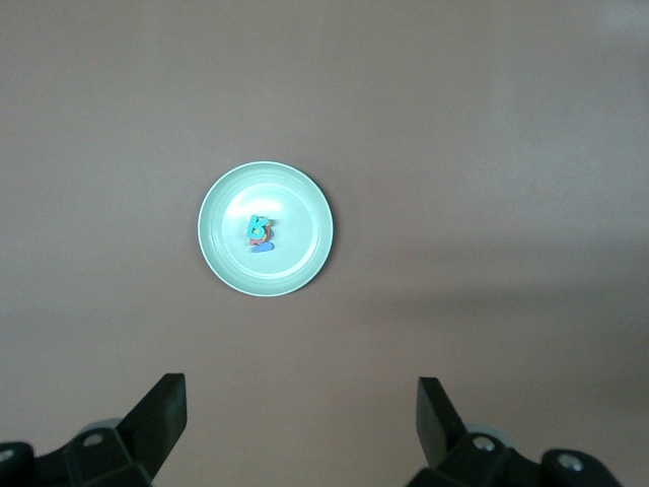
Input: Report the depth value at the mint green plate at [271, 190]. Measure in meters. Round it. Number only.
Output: 0.60
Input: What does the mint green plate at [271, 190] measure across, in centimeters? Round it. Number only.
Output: 20
